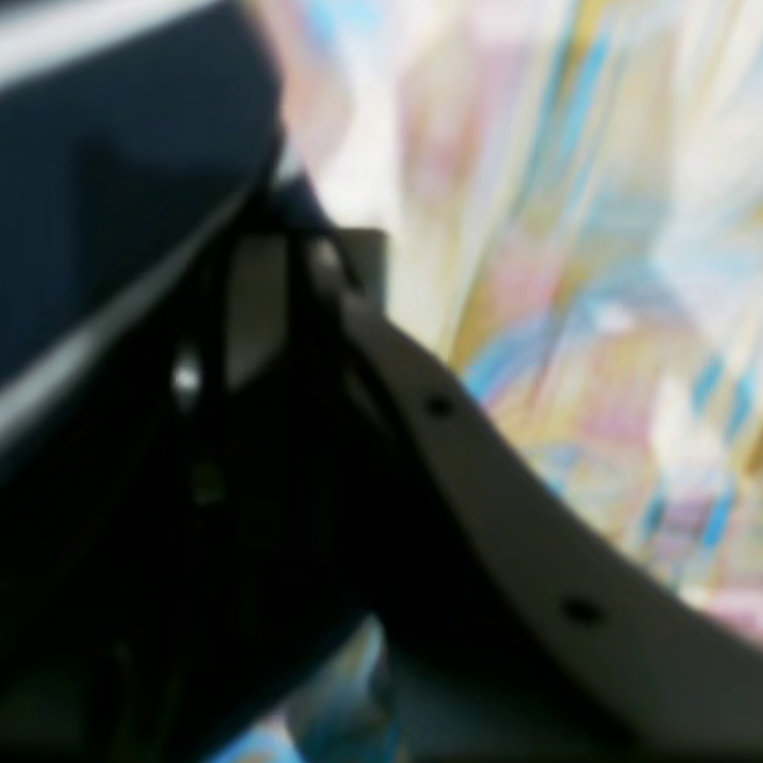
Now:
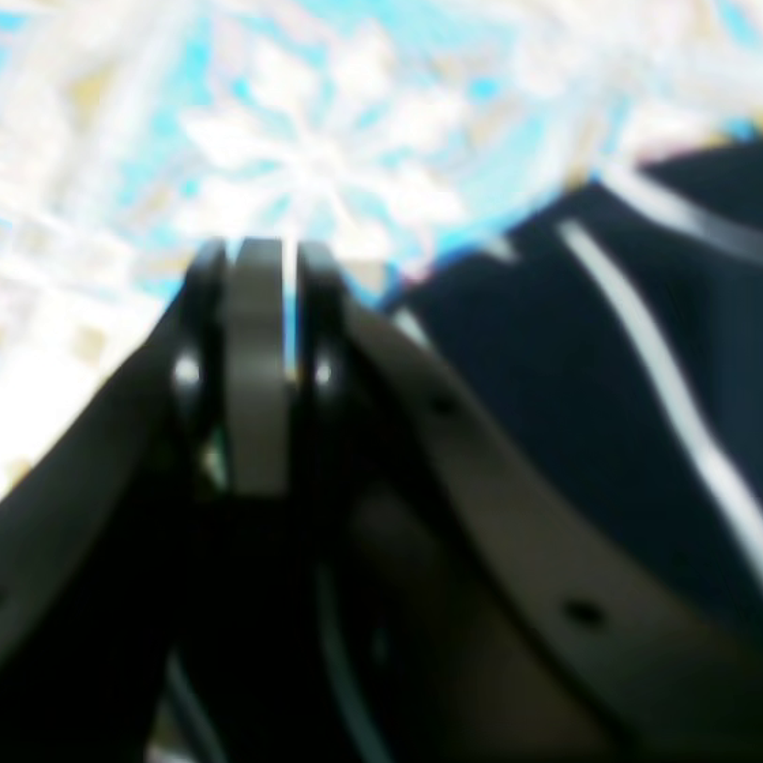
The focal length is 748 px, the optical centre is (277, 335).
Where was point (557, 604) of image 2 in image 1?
on the gripper
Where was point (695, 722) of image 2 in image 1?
on the gripper
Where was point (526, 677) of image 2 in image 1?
on the gripper
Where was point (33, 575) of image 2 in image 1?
on the gripper
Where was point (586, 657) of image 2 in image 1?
on the gripper
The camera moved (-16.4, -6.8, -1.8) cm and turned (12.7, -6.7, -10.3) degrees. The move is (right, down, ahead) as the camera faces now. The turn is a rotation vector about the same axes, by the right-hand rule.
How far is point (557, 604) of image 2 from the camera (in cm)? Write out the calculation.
Same point in image 1: it moves with the camera, so can't triangulate
Estimated depth ≈ 5.7 cm
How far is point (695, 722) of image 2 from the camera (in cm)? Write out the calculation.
Same point in image 1: it moves with the camera, so can't triangulate
Estimated depth ≈ 4.7 cm
